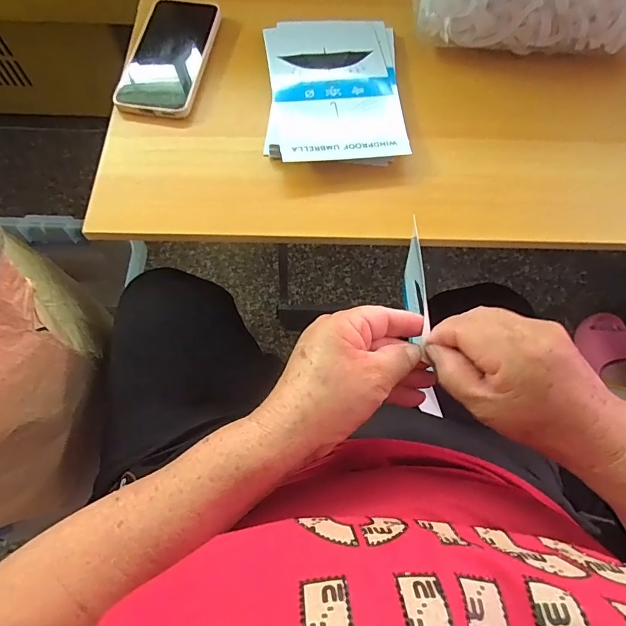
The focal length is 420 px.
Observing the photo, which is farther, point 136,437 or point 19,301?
point 136,437

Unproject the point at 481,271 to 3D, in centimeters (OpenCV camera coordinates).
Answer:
(40.1, -10.0, 100.1)

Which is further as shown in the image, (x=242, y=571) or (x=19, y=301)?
(x=19, y=301)

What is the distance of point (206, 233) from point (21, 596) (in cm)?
28.0

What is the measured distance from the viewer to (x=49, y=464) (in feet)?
1.47

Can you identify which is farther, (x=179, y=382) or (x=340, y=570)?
(x=179, y=382)

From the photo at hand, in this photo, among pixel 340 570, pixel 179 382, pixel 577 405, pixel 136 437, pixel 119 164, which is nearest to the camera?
pixel 340 570

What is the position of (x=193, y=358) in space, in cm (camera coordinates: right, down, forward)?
(-14.7, 5.6, 51.9)

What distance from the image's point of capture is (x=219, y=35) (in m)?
0.46

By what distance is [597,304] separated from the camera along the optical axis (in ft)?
3.22

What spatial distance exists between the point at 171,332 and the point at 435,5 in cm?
44.6

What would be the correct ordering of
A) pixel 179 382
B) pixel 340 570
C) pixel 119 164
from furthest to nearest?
1. pixel 179 382
2. pixel 119 164
3. pixel 340 570

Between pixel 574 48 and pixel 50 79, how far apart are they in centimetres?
113.2

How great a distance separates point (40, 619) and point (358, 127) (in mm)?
411

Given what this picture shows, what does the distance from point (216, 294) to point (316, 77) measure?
295mm

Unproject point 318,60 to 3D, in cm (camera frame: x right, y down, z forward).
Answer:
(0.5, -26.1, 43.6)

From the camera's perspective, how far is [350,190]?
39.1 centimetres

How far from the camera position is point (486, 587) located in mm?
152

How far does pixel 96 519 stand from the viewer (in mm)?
207

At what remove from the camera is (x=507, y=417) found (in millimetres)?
229

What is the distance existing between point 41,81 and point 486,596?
134.0 cm

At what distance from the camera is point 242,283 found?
0.98m

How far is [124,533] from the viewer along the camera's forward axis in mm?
202
